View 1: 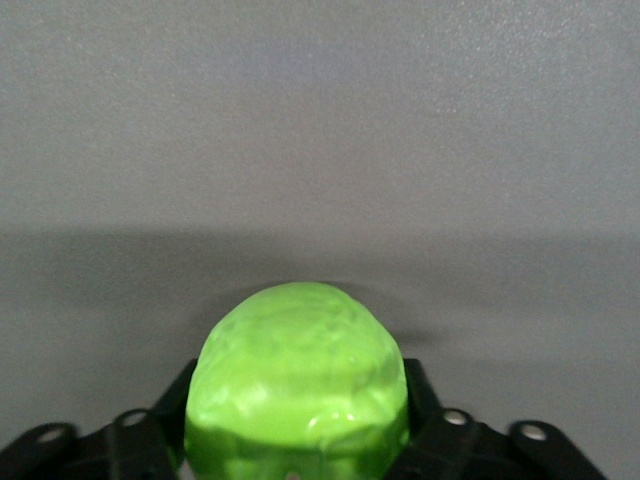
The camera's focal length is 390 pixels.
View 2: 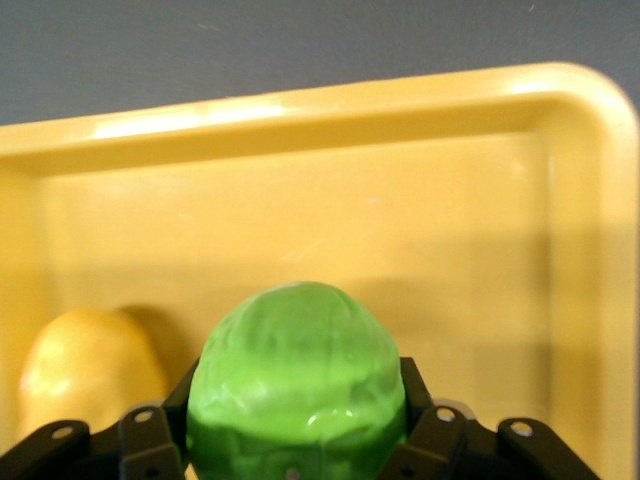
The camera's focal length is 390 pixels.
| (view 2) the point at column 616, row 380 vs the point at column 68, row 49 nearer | The point at column 616, row 380. |
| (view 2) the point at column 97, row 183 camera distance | 22 cm. |
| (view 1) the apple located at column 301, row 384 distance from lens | 10 cm. |
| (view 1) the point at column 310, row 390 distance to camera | 10 cm. |
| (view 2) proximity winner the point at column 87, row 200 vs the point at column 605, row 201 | The point at column 605, row 201. |
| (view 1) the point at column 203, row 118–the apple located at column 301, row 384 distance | 10 cm. |
